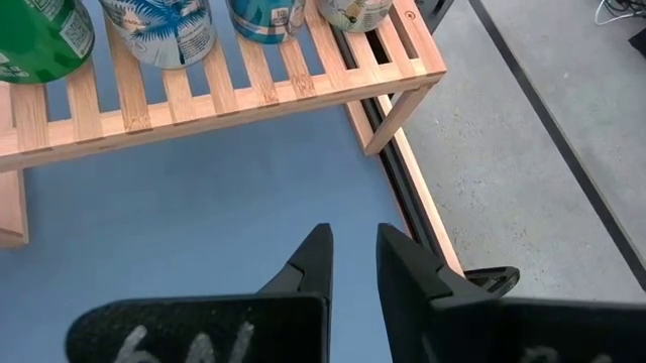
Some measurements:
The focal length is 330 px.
Input: Should the arm shift up or down, in the image from its camera, to be aimed at the green can?
Output: up
Input: To get my fingers lined up with the green can, which way and how far do I move sideways? In centimetres, please. Positive means right.
Output: -15.4
Input: Tell me whether the jaws would still fall short of the green can once pushed 13 centimetres along their axis.
Output: Nope.
